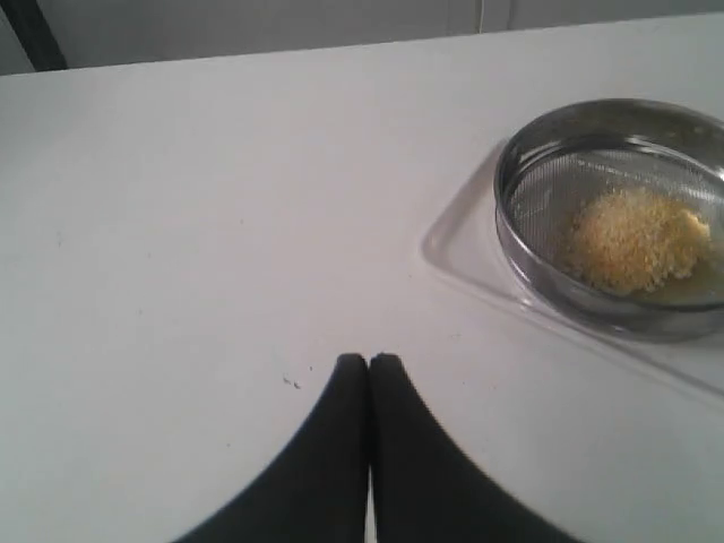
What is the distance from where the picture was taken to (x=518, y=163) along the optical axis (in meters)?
0.463

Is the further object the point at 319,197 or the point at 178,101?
the point at 178,101

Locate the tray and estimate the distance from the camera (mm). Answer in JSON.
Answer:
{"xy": [458, 242], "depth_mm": 448}

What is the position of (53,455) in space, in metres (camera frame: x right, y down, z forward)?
(-0.189, 0.129, 0.347)

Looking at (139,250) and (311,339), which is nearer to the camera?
(311,339)

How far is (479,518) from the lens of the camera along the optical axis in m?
0.063

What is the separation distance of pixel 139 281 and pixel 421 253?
0.224 metres

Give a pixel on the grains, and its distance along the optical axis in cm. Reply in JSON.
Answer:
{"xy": [636, 238], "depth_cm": 40.5}

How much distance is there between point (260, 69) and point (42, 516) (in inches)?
19.78

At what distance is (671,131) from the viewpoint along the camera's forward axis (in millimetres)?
473

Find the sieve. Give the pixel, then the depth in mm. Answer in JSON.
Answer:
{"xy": [532, 170], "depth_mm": 480}

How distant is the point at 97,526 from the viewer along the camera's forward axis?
1.037 ft

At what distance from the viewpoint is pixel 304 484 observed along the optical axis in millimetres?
71

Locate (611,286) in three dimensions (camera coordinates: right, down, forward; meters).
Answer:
(0.178, 0.028, 0.396)

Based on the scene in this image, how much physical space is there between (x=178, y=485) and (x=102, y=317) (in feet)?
0.501

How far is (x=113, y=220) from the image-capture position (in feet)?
1.626

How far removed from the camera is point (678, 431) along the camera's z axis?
33.4 centimetres

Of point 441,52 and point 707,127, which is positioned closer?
point 707,127

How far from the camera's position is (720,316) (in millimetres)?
343

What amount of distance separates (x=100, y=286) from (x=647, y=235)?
41.5 cm
